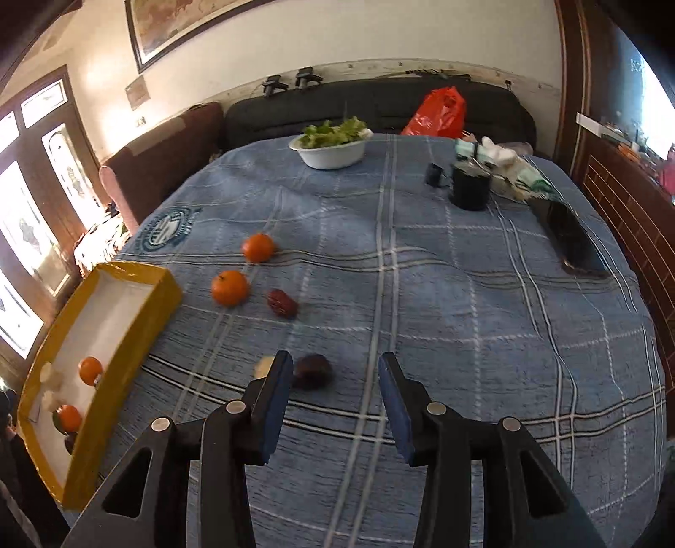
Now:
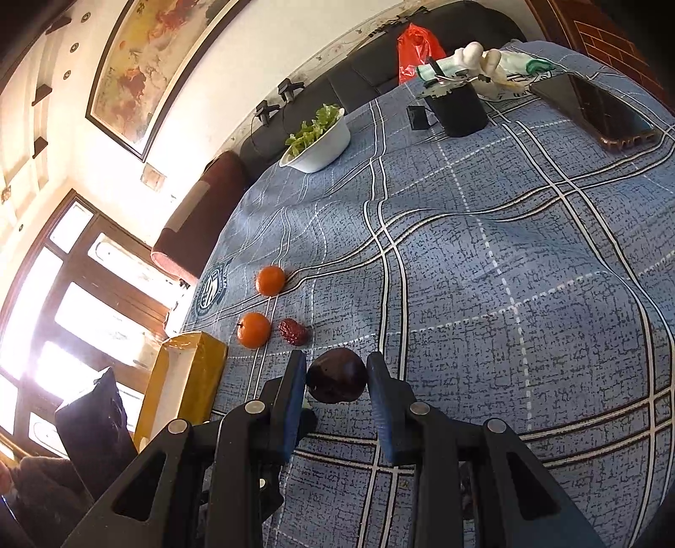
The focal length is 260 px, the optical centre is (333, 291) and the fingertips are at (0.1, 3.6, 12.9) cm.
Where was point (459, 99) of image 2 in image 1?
[479, 184]
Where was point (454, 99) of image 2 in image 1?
[475, 181]
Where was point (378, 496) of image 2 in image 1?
[360, 462]
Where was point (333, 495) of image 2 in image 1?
[310, 462]
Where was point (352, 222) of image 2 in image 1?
[361, 233]
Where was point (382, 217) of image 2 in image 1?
[394, 242]
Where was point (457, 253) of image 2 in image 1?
[447, 292]
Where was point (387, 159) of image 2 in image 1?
[398, 196]
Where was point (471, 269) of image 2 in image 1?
[454, 306]
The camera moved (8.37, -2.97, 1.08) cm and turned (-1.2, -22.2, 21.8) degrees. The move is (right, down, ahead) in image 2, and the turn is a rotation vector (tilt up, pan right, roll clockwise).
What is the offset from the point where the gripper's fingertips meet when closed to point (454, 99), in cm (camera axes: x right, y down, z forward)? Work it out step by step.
Same point in image 1: (475, 181)
Lens distortion: too large to triangulate
Depth by eye ≈ 17.9 cm
Right of the camera ≈ 11.7 cm
Down from the camera ≈ -18.6 cm
From the fingertips = (right, down, depth) - fingertips = (11.7, -18.6, 17.9) - (0.1, 3.6, 12.9) = (11.6, -22.2, 5.0) cm
Would the fingertips close on that exact spot? no
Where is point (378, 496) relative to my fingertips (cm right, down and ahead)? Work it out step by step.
Same point in image 1: (360, 462)
Lens distortion: noticeable, but triangulation still works here
Corrected for the turn = (360, 462) rotated by (1.2, 22.2, -21.8) degrees = (544, 438)
Shift in x = 544 - 378 = 166 px
Pixels from centre = 544 - 333 = 211 px
Depth = (focal length · move right - pixels from centre · move ahead) / shift = (260 · 8.37 - 211 · 1.08) / 166 = (2176.2 - 227.88) / 166 = 1948.32 / 166 = 11.7 cm
Right of the camera ≈ 2.7 cm
Down from the camera ≈ 12.2 cm
From the fingertips = (right, down, depth) - fingertips = (2.7, 12.2, 11.7) - (0.1, 3.6, 12.9) = (2.6, 8.6, -1.2) cm
Would the fingertips close on that exact spot? no
